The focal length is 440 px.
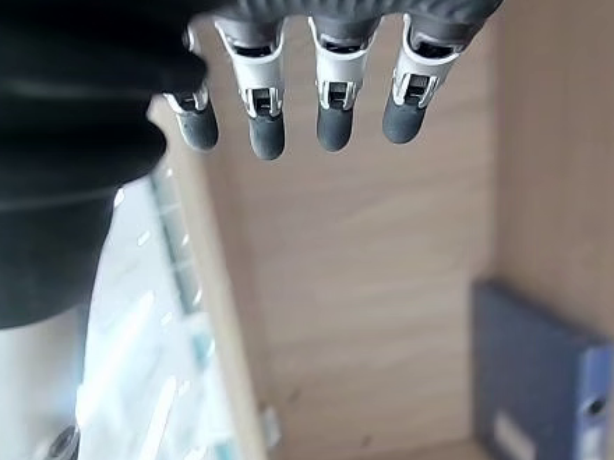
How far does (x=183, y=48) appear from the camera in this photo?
0.067 meters

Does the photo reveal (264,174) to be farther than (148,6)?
Yes

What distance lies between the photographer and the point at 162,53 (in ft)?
0.206

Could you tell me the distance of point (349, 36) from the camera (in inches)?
4.98

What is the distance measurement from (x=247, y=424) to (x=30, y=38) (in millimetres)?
265

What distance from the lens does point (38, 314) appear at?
0.234 feet

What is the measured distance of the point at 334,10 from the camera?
0.086 metres

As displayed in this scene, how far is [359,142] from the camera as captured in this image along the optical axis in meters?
0.582

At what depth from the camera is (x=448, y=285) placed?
0.657m

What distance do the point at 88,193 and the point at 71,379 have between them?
5.7 cm

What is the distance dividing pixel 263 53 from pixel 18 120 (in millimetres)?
94

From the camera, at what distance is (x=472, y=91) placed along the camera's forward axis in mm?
597

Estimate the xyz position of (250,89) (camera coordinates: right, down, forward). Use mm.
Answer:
(-20, -49, 156)

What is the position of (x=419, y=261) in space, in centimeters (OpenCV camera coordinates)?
(15.4, 4.5, 63.9)

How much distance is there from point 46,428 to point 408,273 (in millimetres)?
581

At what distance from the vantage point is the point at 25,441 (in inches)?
3.72

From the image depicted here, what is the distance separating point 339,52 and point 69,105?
104 mm

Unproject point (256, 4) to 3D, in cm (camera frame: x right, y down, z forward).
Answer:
(-0.9, -3.9, 7.8)
